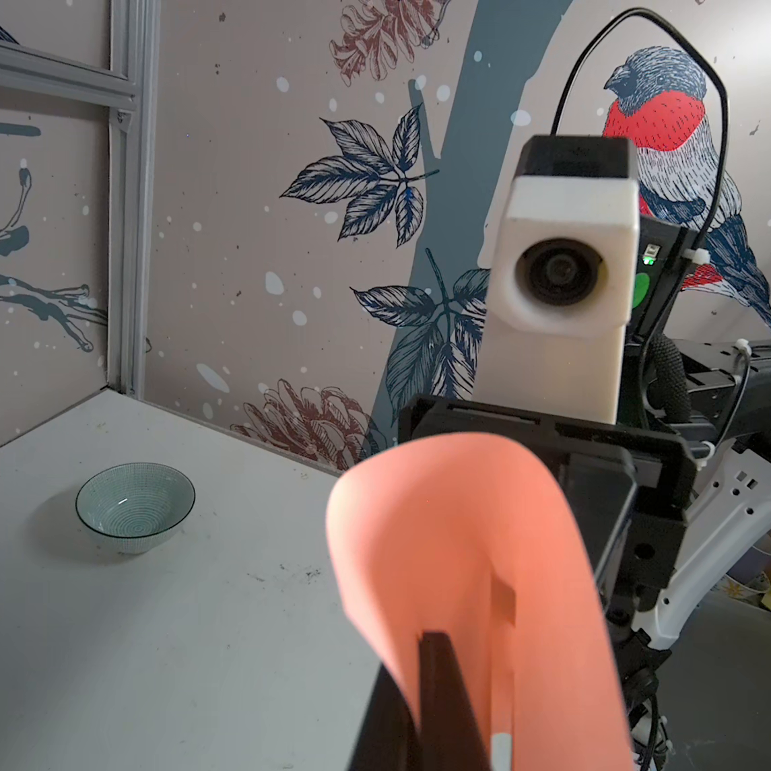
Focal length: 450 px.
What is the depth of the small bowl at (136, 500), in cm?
49.3
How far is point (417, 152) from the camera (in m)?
0.613
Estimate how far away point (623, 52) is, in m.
0.546
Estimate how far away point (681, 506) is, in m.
0.151
